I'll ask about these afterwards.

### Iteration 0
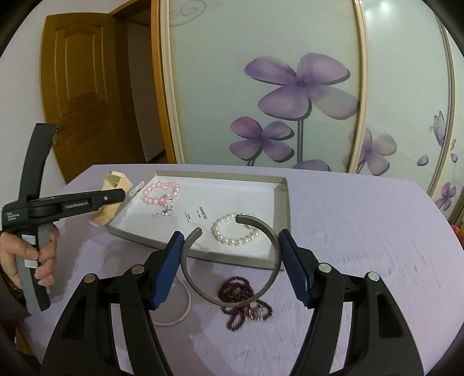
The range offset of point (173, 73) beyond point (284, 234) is 52 centimetres.

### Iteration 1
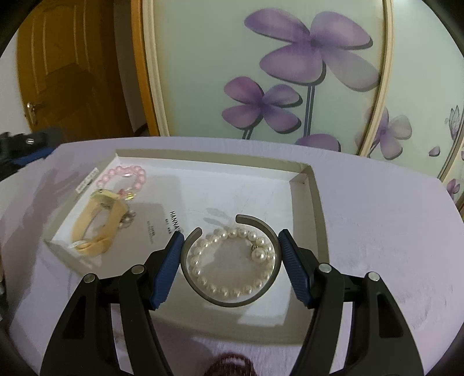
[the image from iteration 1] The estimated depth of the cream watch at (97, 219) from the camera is 17 centimetres.

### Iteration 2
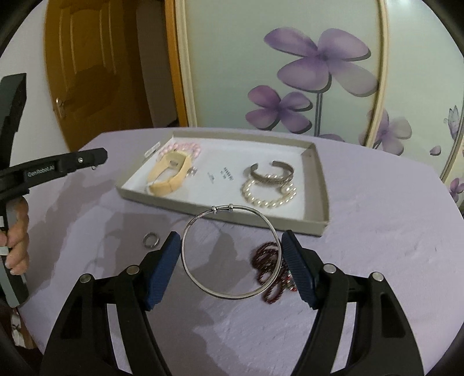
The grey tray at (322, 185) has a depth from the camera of 22 centimetres.
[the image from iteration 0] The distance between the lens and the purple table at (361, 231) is 23 centimetres.
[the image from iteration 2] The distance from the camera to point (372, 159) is 30 centimetres.
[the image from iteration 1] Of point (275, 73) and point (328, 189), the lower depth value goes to point (328, 189).
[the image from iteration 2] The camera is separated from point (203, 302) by 14 centimetres.
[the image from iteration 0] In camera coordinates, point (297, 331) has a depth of 13 centimetres.
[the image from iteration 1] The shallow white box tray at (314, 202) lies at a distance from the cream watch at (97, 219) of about 25 centimetres.
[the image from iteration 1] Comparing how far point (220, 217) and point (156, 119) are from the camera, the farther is point (156, 119).
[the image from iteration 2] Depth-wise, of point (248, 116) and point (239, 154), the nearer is point (239, 154).
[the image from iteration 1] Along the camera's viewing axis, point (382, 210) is 18 centimetres out.
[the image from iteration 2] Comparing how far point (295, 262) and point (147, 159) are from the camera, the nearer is point (295, 262).
